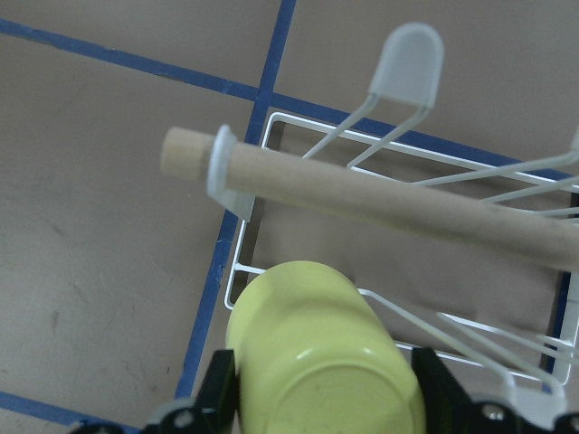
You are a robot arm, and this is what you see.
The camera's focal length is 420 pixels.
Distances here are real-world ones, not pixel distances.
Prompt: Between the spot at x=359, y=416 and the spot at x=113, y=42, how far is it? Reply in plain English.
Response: Looks like 28.2 centimeters.

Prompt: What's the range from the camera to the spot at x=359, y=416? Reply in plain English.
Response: That's 12.4 centimeters.

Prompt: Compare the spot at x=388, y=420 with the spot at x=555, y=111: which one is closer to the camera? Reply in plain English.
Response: The spot at x=388, y=420 is the nearer one.

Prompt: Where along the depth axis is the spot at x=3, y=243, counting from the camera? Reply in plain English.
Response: Close to 27.7 centimeters.

